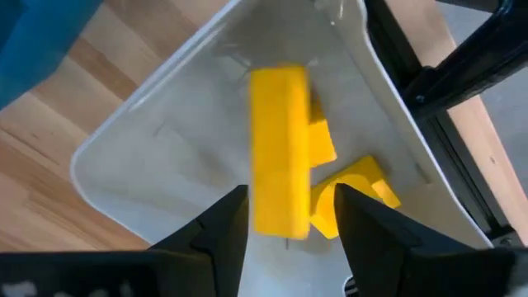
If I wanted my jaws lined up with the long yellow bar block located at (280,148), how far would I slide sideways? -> 0.4 cm to the left
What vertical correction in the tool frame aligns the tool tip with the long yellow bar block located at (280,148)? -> 0.7 cm up
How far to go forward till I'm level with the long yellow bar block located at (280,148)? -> ~3.5 cm
